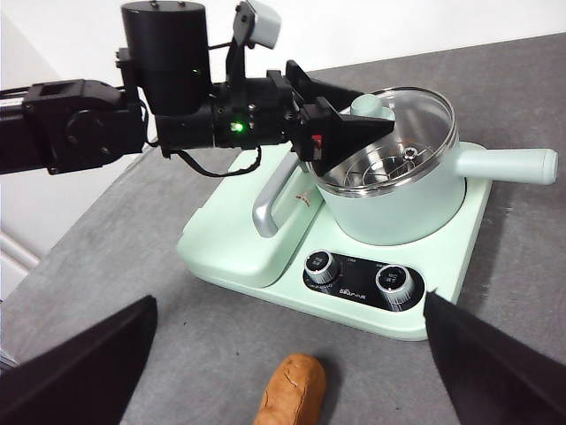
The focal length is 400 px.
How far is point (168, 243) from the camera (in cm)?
70.1
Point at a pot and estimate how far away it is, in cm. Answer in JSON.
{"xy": [400, 188], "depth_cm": 36.9}
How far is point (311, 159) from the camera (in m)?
0.371
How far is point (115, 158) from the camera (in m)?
0.324
